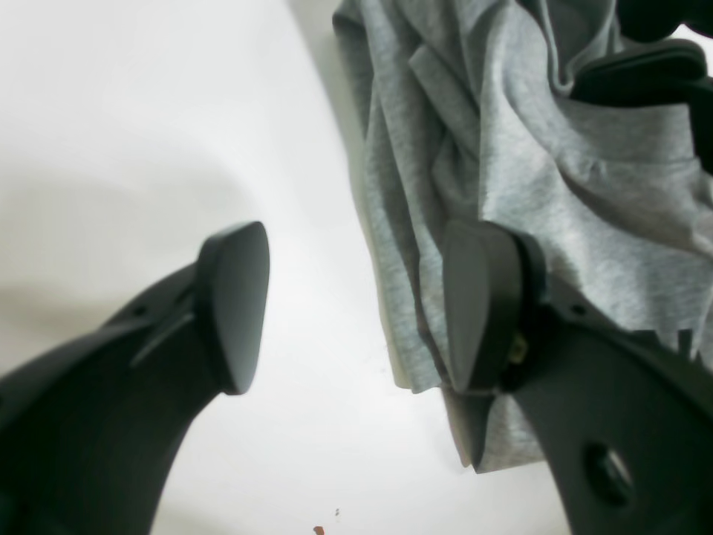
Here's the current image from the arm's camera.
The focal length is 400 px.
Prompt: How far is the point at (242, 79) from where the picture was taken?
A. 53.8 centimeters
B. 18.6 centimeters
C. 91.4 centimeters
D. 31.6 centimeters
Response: B

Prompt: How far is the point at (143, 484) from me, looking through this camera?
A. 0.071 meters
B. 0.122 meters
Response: A

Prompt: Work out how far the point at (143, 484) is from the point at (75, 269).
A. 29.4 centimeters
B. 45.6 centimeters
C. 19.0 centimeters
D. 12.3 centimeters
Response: D

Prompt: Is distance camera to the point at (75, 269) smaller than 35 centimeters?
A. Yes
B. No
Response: A

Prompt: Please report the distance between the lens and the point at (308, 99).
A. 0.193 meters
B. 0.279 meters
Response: A

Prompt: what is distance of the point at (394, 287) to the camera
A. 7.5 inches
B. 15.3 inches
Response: A

